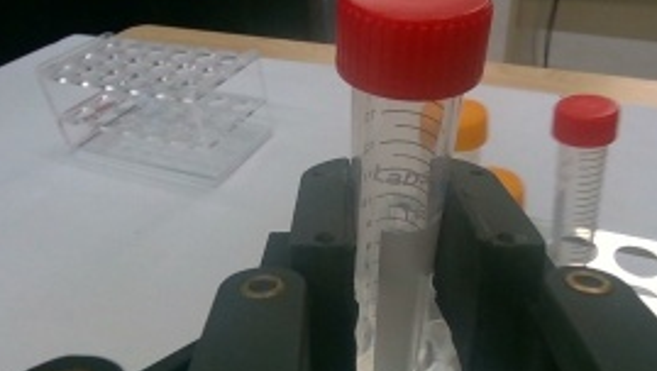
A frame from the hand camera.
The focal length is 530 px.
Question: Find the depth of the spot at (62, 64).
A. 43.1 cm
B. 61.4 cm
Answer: A.

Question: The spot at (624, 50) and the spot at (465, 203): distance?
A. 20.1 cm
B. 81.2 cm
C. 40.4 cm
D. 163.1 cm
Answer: D.

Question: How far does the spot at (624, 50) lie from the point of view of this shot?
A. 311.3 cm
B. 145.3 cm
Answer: B.

